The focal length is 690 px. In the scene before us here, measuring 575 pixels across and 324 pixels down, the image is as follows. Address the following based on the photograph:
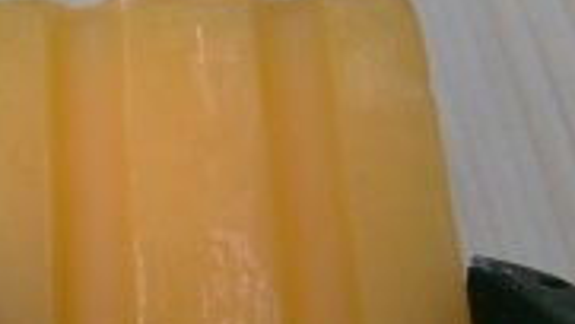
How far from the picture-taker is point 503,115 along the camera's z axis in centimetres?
21.4

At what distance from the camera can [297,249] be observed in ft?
0.275

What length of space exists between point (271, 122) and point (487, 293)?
0.115ft

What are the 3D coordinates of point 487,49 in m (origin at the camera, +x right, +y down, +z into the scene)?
(0.055, -0.032, 0.221)

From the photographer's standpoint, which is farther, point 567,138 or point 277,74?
point 567,138

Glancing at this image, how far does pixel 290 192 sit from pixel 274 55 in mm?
32

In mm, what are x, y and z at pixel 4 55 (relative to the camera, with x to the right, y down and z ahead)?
(-36, -14, 85)

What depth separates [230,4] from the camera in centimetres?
11.0

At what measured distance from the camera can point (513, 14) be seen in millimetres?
227

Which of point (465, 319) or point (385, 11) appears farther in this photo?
point (385, 11)

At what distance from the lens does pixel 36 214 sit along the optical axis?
79 millimetres

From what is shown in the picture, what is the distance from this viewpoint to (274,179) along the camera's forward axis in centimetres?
8.6

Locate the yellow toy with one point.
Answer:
(208, 322)

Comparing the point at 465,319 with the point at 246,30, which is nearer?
the point at 465,319

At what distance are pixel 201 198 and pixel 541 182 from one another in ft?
0.489

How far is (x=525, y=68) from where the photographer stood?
0.726 ft

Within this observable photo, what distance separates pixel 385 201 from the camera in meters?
0.088
